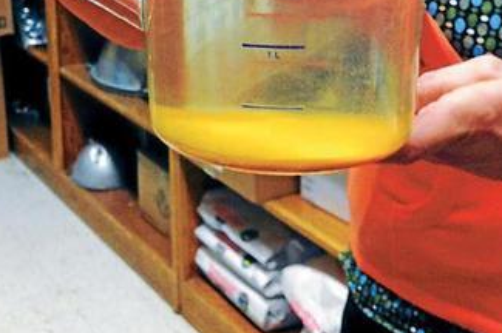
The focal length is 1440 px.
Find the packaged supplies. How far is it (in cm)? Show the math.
Location: (254, 230)
Opposite edges: (203, 199), (305, 259)
Size in the image = sqrt((305 - 203)^2 + (259 - 199)^2) = 118 px
Actual size: about 24.1 cm
Depth = focal length * actual size / size in the image = 1440 * 24.1 / 118 = 294.1 cm
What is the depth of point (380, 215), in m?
1.81
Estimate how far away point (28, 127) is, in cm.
393.4
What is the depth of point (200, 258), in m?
3.01
